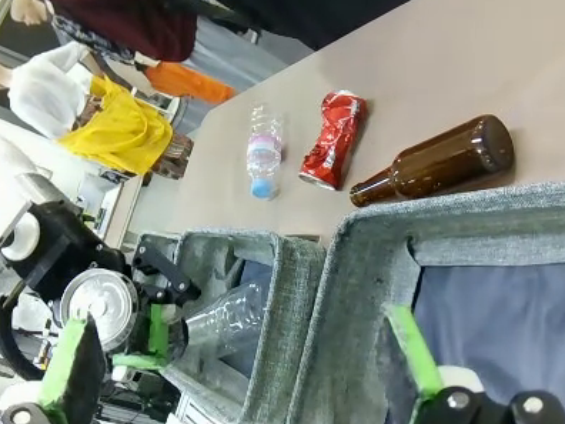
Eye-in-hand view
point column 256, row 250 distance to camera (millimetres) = 724
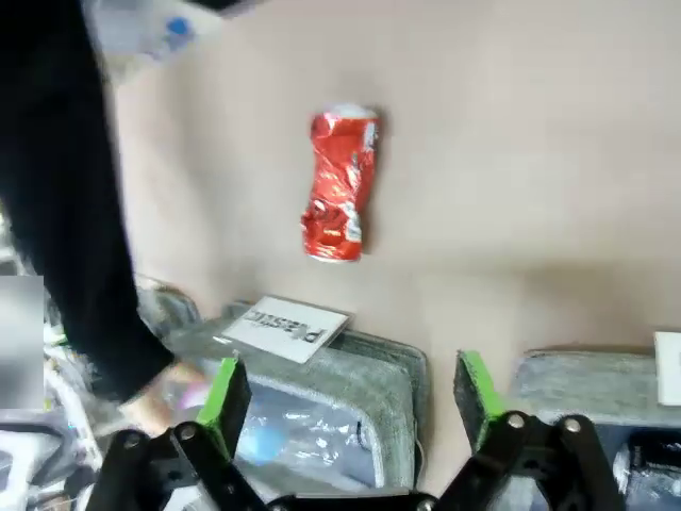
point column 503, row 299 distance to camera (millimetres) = 285
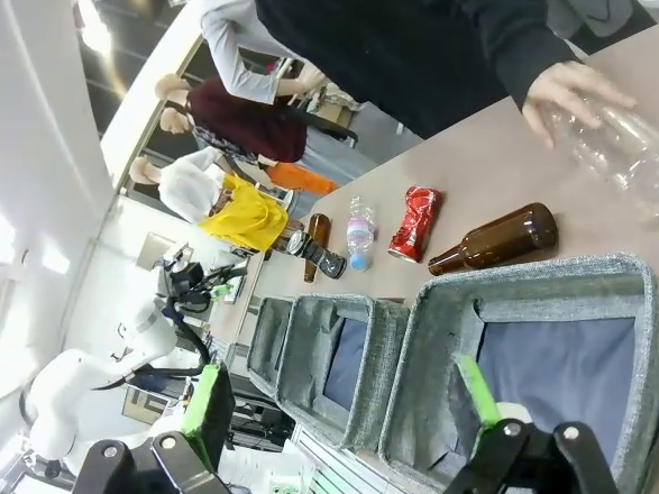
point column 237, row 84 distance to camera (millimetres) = 1128
